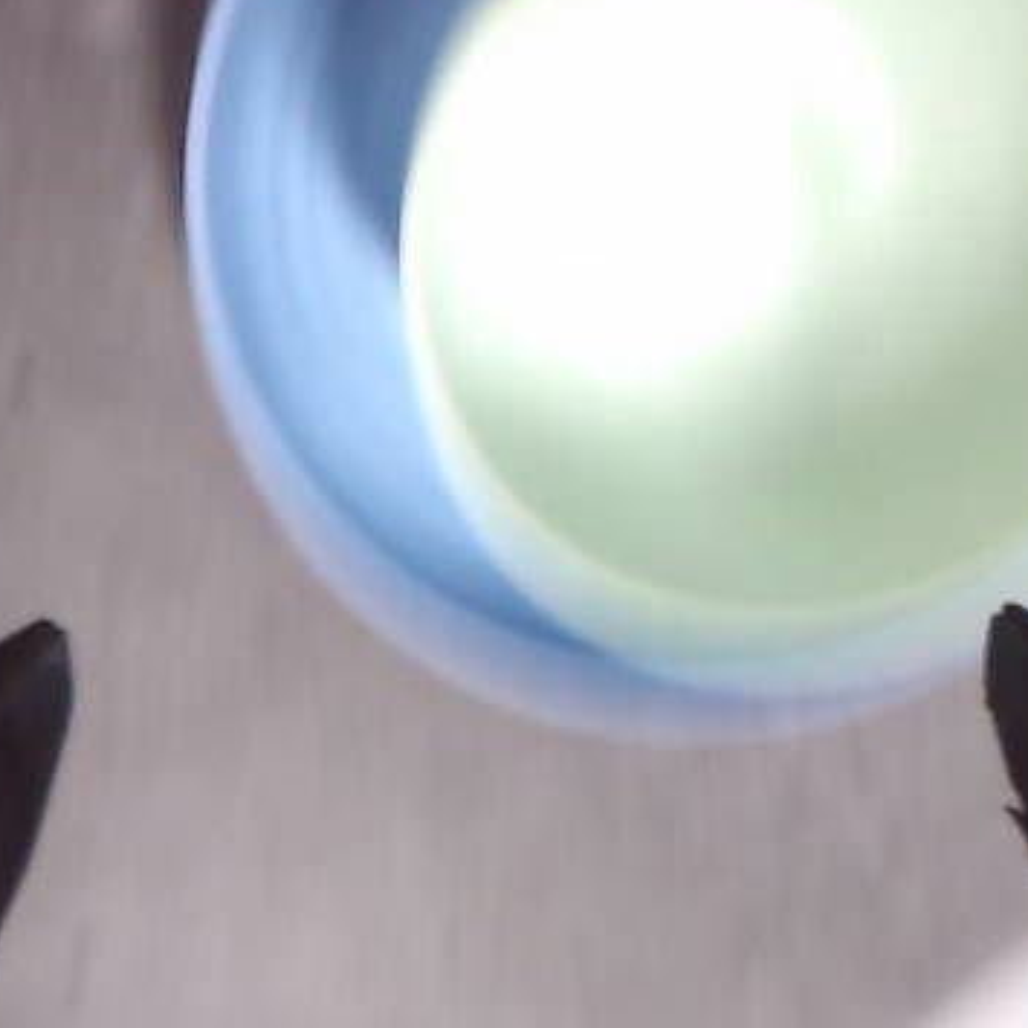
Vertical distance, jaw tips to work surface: 13.2 centimetres
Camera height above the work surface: 24.2 centimetres
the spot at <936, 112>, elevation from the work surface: 2.1 centimetres
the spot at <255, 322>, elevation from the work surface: 1.6 centimetres
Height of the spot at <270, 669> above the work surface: 0.0 centimetres
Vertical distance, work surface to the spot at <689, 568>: 5.0 centimetres
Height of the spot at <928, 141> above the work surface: 1.9 centimetres
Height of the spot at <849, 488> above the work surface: 3.7 centimetres
